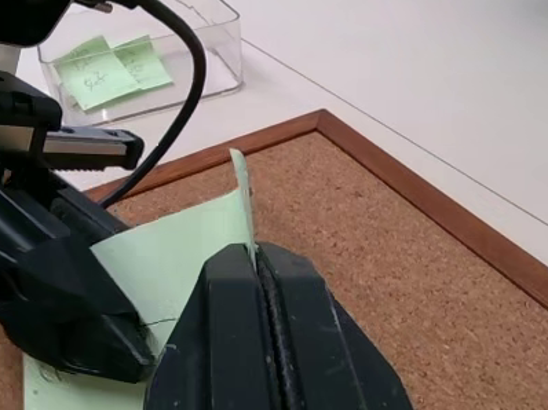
In this picture, how far from the camera is the green note at 94,74? Use centimeters. Just the number. 42.3
The green note at 94,74: how wide? Use centimeters. Just the number. 4.6
